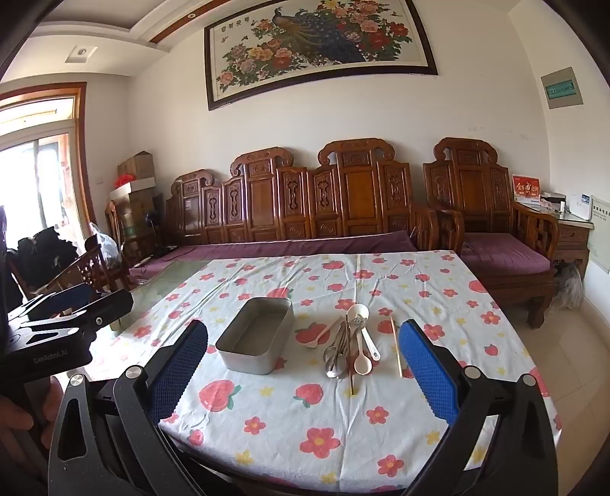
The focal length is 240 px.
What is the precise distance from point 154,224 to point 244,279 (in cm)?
145.4

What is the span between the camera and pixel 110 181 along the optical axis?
1.735 m

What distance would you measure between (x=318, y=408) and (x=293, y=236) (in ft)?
4.561

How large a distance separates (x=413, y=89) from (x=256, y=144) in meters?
1.239

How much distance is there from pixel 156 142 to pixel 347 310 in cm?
240.1

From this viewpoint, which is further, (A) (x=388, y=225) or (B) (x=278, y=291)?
(A) (x=388, y=225)

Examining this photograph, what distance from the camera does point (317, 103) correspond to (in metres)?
1.407

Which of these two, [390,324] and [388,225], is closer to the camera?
[390,324]

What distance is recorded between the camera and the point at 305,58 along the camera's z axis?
1263 mm

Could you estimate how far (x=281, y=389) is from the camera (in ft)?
1.233

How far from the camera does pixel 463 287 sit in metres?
0.574

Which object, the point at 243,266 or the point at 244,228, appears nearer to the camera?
the point at 243,266

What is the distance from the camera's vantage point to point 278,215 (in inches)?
65.28

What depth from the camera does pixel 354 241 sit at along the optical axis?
4.598 feet

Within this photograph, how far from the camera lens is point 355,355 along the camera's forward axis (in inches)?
17.05

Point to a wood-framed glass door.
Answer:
(38, 160)

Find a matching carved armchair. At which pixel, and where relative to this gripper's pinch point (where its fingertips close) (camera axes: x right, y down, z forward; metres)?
[492,214], offset (1.290, -0.333, 1.076)

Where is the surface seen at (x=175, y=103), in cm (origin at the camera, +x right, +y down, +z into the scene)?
(-121.4, -145.7, 163.1)

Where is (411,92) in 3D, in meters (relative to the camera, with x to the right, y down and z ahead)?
(0.742, -1.134, 1.198)
